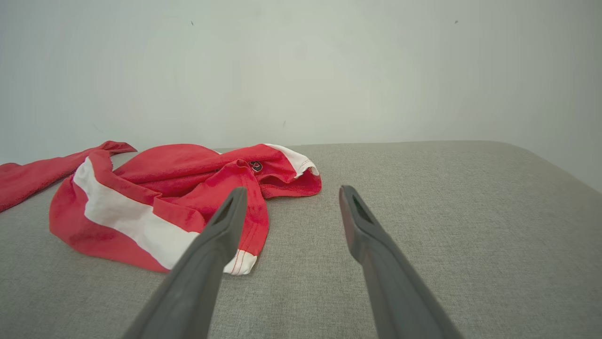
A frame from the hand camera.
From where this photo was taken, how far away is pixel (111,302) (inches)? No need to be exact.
8 inches

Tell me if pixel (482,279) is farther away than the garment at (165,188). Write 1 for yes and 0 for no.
0

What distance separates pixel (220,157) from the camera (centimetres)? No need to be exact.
28 centimetres

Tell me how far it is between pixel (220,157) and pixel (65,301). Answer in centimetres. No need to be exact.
20 centimetres

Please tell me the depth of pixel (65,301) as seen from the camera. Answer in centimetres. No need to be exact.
20 centimetres

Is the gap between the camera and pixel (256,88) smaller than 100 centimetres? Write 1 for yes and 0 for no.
1

